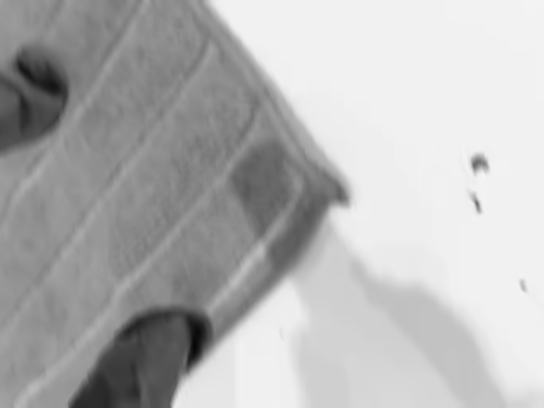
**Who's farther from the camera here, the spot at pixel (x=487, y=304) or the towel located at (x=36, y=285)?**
Between the spot at pixel (x=487, y=304) and the towel located at (x=36, y=285), the more distant from the lens is the towel located at (x=36, y=285).

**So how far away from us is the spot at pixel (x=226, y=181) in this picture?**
Looking through the camera, the spot at pixel (x=226, y=181) is about 19.0 cm away.

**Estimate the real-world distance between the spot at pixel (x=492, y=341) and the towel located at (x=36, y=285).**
The 3D distance between the spot at pixel (x=492, y=341) and the towel located at (x=36, y=285) comes to 13.9 cm.

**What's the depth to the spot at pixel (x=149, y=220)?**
The z-distance from the camera to the spot at pixel (x=149, y=220) is 20.2 cm.

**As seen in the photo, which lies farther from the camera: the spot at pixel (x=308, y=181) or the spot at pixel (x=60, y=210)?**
Of the spot at pixel (x=308, y=181) and the spot at pixel (x=60, y=210), the more distant from the viewpoint is the spot at pixel (x=60, y=210).

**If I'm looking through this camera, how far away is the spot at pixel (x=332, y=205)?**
The estimated depth of the spot at pixel (x=332, y=205) from the camera is 17.7 cm.

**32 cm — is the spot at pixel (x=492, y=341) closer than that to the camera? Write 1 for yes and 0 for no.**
1

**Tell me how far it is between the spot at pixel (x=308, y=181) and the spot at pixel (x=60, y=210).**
Between the spot at pixel (x=308, y=181) and the spot at pixel (x=60, y=210), the distance is 8.6 cm.

